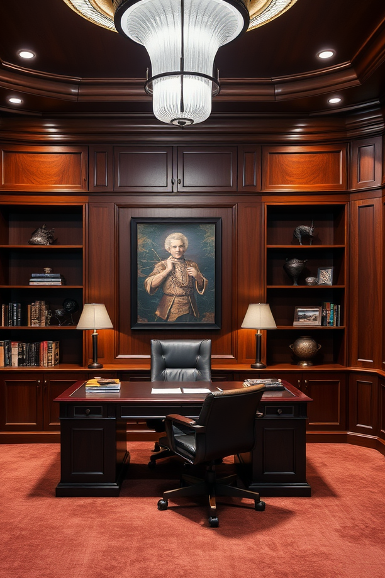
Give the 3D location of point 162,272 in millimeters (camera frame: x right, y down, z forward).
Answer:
(-303, -166, 5404)

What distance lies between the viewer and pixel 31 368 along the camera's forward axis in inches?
202

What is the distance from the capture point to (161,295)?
212 inches

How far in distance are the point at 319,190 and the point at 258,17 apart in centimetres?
209

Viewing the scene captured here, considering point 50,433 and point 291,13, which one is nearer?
point 291,13

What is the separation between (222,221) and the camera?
213 inches

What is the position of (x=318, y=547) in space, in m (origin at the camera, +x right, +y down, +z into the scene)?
(0.71, 1.47, 2.98)

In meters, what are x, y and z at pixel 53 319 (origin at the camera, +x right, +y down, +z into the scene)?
(-1.42, 0.32, 5.43)

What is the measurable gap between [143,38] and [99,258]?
2406 millimetres

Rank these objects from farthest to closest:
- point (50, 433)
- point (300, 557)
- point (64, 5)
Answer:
point (50, 433), point (64, 5), point (300, 557)

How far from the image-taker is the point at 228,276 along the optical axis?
5432 millimetres

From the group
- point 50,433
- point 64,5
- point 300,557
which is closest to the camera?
point 300,557

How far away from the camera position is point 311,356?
5.28m

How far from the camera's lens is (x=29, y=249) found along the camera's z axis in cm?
538

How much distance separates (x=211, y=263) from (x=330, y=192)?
1360mm

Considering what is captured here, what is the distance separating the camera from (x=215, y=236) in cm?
541

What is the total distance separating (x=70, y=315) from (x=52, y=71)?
230cm

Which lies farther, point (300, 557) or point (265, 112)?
point (265, 112)

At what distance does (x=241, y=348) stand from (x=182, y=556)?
2.72m

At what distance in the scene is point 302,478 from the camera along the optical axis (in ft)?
12.4

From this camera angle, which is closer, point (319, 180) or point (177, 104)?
point (177, 104)

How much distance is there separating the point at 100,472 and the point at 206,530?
948 millimetres

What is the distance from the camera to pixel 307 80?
4757 millimetres
